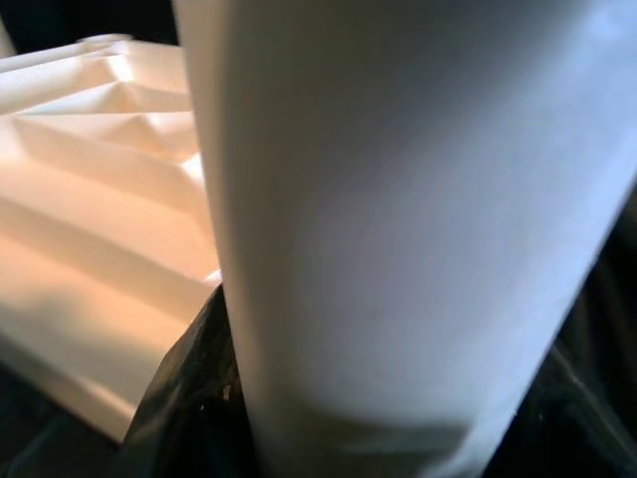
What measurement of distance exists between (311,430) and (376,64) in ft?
0.159

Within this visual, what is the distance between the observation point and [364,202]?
50 millimetres

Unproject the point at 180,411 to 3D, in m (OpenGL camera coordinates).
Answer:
(-0.019, -0.025, -0.057)

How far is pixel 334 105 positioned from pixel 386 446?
46mm

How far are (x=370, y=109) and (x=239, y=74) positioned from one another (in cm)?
1.5

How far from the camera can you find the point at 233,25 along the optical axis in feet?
0.147

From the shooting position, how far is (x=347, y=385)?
53 millimetres

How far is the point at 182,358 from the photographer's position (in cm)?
6.2

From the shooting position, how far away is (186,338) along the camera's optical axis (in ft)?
0.213

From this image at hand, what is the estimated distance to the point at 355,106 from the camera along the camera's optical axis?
0.046 metres

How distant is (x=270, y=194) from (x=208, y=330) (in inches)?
1.03

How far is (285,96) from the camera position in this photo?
4.7 cm

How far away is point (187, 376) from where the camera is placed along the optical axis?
0.197 ft

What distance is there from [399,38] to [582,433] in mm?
57

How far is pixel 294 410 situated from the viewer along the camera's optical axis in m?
0.056

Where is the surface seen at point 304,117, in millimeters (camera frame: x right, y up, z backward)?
(-2, 14, -47)

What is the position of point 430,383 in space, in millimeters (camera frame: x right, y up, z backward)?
(15, -20, -52)
